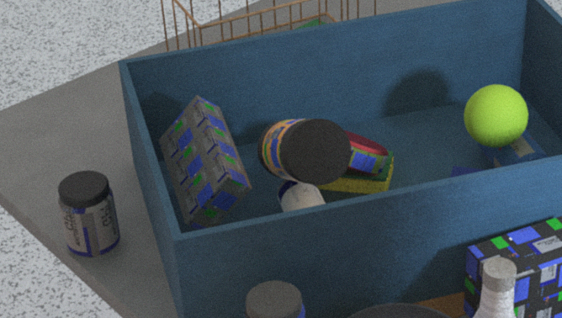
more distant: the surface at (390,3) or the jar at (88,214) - the surface at (390,3)
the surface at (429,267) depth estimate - 1.3 metres
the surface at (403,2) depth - 2.0 metres
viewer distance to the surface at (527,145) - 1.5 metres
